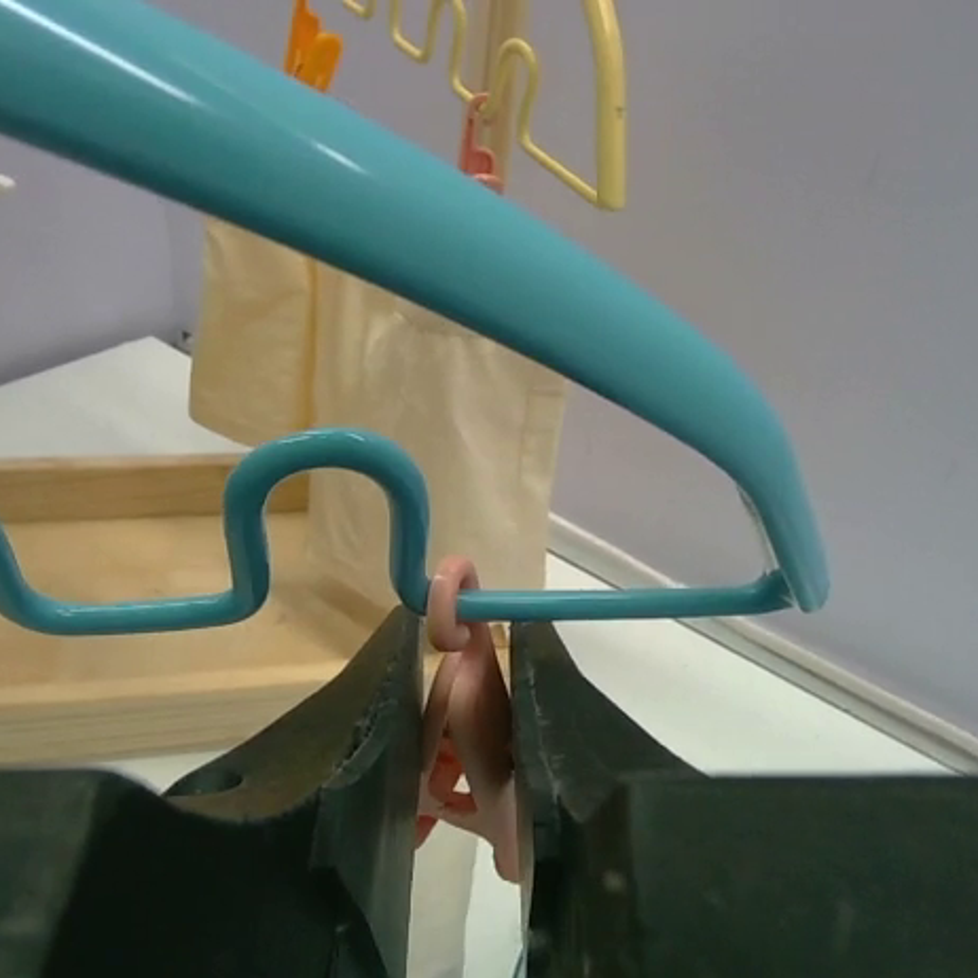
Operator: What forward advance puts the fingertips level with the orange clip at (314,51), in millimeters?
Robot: 339 millimeters
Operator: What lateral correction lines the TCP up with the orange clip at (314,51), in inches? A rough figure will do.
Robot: 3 inches to the left
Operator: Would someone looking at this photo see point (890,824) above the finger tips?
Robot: no
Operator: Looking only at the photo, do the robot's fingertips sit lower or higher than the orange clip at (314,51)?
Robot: lower
